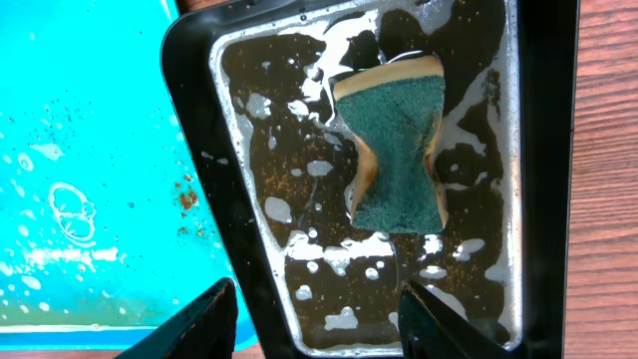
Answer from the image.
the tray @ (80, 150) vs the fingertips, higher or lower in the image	higher
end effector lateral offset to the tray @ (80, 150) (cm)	17.6 left
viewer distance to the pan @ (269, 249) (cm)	23.7
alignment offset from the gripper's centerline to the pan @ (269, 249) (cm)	3.5 left and 7.5 down
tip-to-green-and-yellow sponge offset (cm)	4.1 right, 1.9 up and 9.0 forward
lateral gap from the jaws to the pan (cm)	3.5 left
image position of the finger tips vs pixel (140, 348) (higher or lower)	higher
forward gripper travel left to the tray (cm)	15.2
